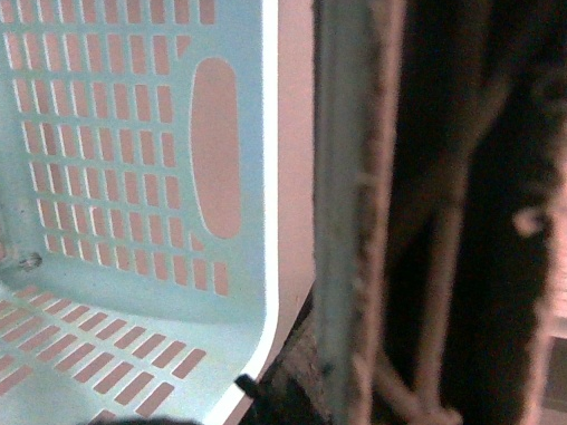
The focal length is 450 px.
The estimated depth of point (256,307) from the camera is 0.280m.
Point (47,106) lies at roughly 0.293m from the camera.
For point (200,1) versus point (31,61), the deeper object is point (31,61).
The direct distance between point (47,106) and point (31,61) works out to 0.028m.
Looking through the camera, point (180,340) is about 0.286m away.
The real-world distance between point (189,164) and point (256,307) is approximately 0.097m.
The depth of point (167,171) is 0.278m.
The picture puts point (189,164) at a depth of 0.272m.
